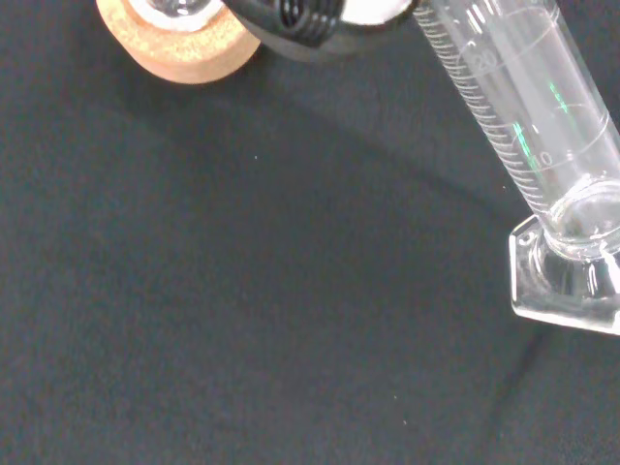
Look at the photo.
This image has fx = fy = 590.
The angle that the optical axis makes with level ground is 86 degrees.
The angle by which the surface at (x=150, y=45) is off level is 5 degrees.
